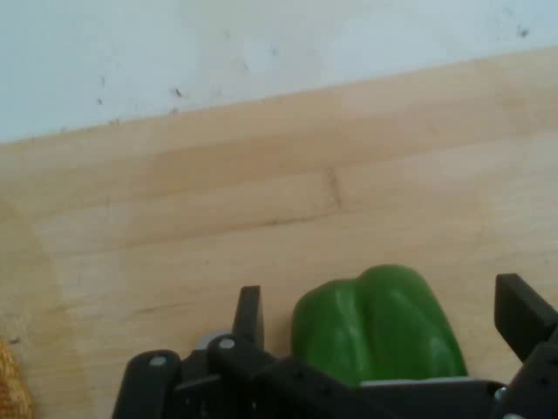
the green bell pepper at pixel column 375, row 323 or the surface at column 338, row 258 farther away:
The surface at column 338, row 258.
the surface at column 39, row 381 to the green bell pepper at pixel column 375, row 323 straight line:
16.0 cm.
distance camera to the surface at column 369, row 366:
17.9 cm.
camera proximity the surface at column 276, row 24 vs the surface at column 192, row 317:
The surface at column 192, row 317.
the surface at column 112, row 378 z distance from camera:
24.2 cm.
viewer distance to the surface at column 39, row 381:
24.4 cm.
